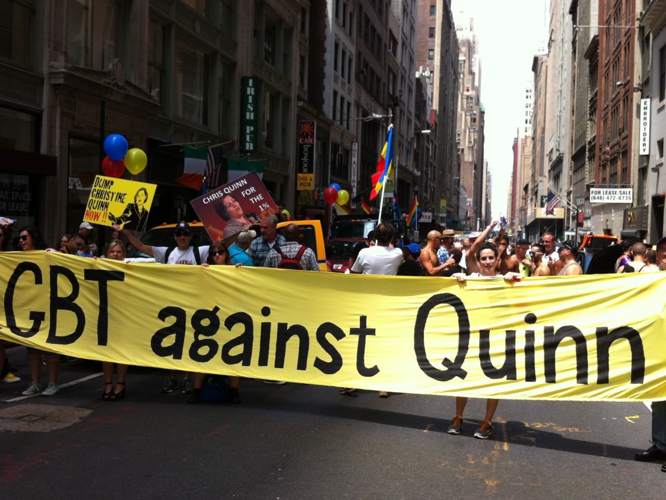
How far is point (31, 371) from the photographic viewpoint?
7.81 metres

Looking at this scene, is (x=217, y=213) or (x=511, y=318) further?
(x=217, y=213)

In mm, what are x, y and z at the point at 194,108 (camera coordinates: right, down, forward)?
(-4626, -4737, 24990)

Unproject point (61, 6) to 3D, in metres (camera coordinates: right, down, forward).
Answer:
(-6.15, -5.51, 16.96)

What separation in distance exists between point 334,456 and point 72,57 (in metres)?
14.8

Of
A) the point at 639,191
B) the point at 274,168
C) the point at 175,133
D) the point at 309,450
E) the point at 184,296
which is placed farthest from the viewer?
the point at 639,191

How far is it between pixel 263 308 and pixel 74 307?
2029mm

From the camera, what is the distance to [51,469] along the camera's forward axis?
5429 millimetres

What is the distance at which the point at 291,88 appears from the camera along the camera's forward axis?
34755mm

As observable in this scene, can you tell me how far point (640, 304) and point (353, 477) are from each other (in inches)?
113

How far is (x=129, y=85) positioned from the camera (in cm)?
1978

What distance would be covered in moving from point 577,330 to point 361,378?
6.47 ft

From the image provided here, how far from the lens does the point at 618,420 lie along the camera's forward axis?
759cm

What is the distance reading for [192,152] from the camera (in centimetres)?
2134

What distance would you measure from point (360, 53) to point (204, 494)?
48.8 m

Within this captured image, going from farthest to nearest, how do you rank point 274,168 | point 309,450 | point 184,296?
point 274,168
point 184,296
point 309,450

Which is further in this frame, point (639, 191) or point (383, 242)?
point (639, 191)

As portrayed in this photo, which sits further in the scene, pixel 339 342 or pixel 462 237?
pixel 462 237

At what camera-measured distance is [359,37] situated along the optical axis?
50.5 m

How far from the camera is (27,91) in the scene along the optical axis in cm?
1623

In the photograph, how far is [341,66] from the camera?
45.5 m

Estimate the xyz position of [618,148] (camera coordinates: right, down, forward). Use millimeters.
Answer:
(17572, -6221, 45915)

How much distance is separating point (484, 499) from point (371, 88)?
53010 mm
